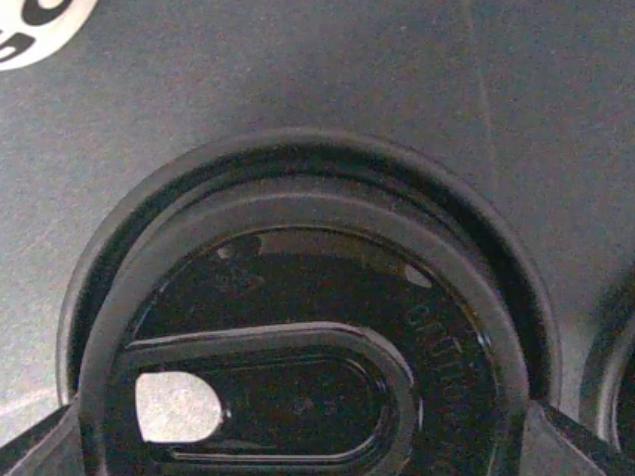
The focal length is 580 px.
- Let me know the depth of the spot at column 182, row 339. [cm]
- 8.7 centimeters
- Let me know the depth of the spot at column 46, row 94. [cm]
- 14.2 centimeters
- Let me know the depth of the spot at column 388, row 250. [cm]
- 8.5 centimeters
